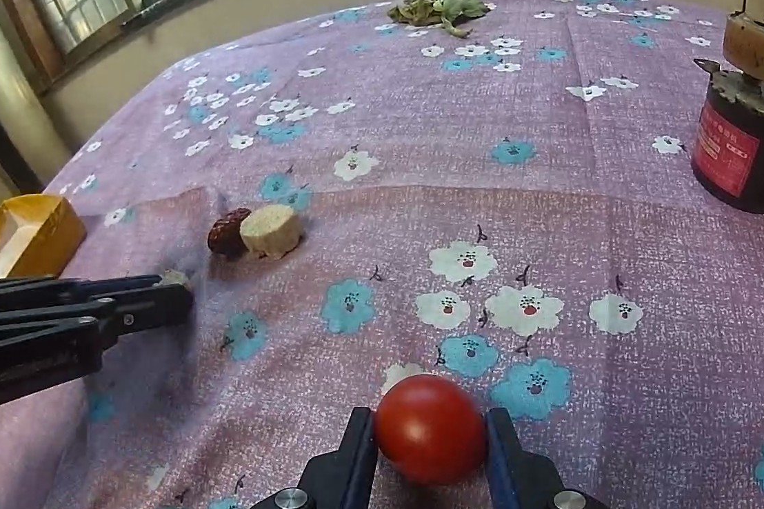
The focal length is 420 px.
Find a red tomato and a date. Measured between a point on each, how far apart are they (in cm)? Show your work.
Red tomato: pixel (432, 428), depth ≈ 10.2 cm
Date: pixel (227, 232), depth ≈ 18.9 cm
Gap across the image ≈ 11.9 cm
Depth gap = 18.9 - 10.2 = 8.7 cm
Total distance = √(gap across the image² + depth gap²) = √(11.9² + 8.7²) = 14.7 cm
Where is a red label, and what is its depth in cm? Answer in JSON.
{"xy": [749, 152], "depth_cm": 13.8}
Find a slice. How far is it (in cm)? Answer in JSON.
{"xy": [270, 230], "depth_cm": 18.0}
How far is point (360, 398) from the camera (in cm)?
14.2
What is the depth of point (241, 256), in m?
0.20
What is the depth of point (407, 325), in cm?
15.6
